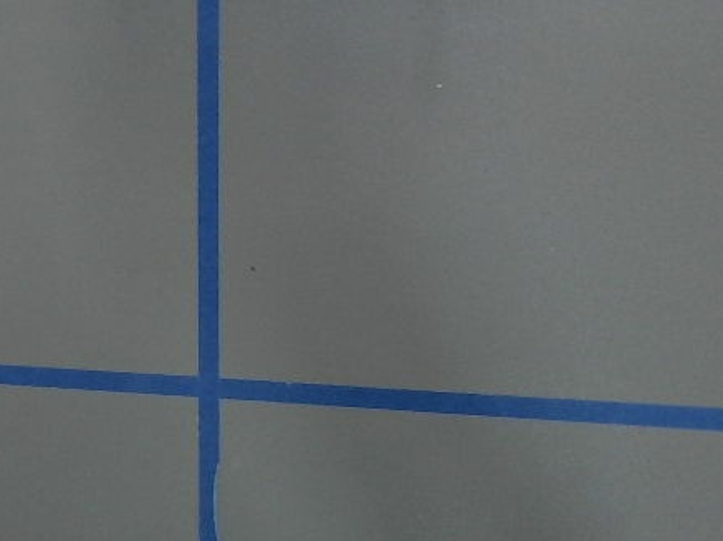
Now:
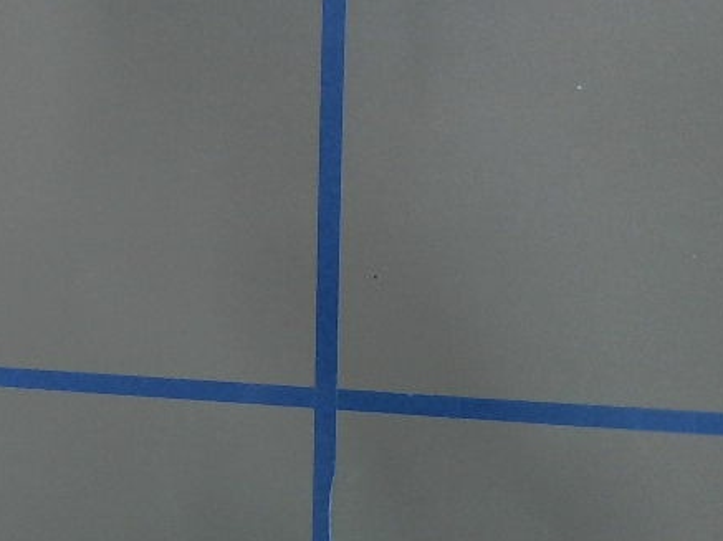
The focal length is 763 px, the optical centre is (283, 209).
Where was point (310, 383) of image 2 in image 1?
[191, 371]
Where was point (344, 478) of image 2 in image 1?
[228, 467]
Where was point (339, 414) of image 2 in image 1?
[223, 403]
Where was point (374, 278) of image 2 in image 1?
[252, 270]
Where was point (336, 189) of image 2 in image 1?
[214, 183]
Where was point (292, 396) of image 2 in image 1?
[169, 385]
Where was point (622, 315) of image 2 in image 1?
[487, 304]
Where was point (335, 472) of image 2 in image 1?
[219, 460]
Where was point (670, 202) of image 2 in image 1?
[529, 194]
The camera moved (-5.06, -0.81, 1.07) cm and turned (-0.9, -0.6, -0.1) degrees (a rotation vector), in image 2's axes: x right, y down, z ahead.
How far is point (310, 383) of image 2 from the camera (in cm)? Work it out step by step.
In image 1: (191, 371)
Lens distortion: small
With the camera's turn undone = (191, 371) rotated by (0.9, 0.6, 0.1) degrees = (199, 358)
Parallax in x = 199 − 310 = -111 px
Pixels from centre = 199 − 283 = -84 px
Depth = (focal length × move right − pixels from centre × move ahead) ÷ parallax = (763 × (-5.06) − (-84) × 1.07) ÷ (-111) = (-3860.78 − (-89.88)) ÷ (-111) = -3770.9 ÷ (-111) = 34.0 cm
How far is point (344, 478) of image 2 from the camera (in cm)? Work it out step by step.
In image 1: (228, 467)
Lens distortion: small
With the camera's turn undone = (228, 467) rotated by (0.9, 0.6, 0.1) degrees = (236, 453)
Parallax in x = 236 − 344 = -108 px
Pixels from centre = 236 − 283 = -47 px
Depth = (focal length × move right − pixels from centre × move ahead) ÷ parallax = (763 × (-5.06) − (-47) × 1.07) ÷ (-108) = (-3860.78 − (-50.29)) ÷ (-108) = -3810.49 ÷ (-108) = 35.3 cm
